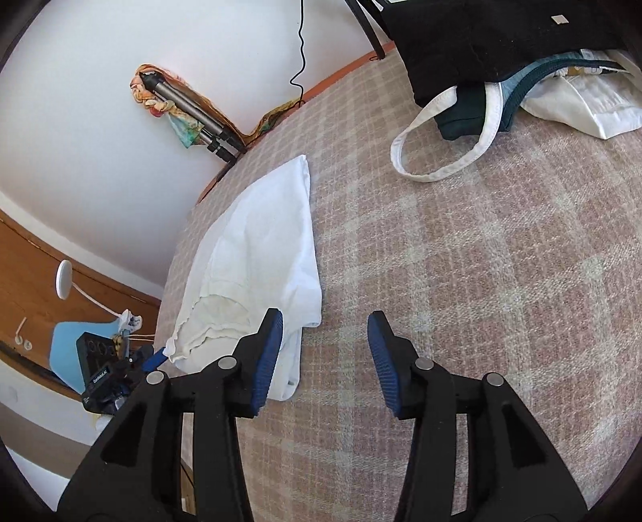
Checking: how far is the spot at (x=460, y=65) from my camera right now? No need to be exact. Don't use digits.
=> Ten centimetres.
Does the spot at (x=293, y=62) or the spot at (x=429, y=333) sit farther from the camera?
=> The spot at (x=293, y=62).
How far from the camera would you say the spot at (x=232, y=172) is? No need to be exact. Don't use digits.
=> Forty-eight centimetres.
